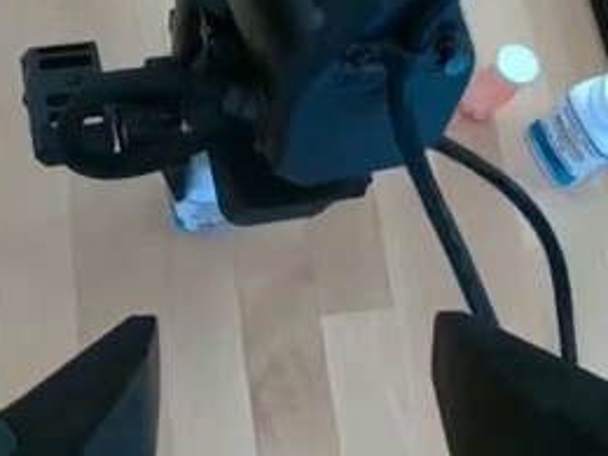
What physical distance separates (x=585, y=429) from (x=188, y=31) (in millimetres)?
254

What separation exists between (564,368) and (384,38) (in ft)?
0.440

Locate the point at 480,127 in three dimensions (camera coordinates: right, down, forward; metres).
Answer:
(0.117, -0.068, 0.523)

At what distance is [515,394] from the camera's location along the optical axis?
0.275 feet

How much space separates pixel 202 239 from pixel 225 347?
2.59 inches

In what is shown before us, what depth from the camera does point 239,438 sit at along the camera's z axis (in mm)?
426

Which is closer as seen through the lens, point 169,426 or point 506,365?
point 506,365

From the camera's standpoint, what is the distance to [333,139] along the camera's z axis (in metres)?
0.232

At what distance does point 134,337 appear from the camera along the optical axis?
94 millimetres

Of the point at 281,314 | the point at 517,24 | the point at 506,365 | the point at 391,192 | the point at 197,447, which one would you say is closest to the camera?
the point at 506,365

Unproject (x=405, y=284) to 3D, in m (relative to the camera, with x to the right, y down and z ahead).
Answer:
(0.061, 0.034, 0.477)

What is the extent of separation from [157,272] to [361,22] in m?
0.279

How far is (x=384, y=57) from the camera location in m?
0.210

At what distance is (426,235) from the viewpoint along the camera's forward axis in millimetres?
490

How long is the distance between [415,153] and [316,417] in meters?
0.244

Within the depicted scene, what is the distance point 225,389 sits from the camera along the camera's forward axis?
1.418 ft

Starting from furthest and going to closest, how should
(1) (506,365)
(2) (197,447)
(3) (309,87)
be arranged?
(2) (197,447), (3) (309,87), (1) (506,365)

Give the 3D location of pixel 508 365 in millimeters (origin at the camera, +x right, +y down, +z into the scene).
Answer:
(23, 15, 88)

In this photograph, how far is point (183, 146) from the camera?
31.0 centimetres

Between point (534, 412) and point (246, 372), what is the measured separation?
1.207ft

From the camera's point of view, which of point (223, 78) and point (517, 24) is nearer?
point (223, 78)

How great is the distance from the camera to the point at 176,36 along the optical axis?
1.004 ft

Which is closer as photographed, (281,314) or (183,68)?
(183,68)
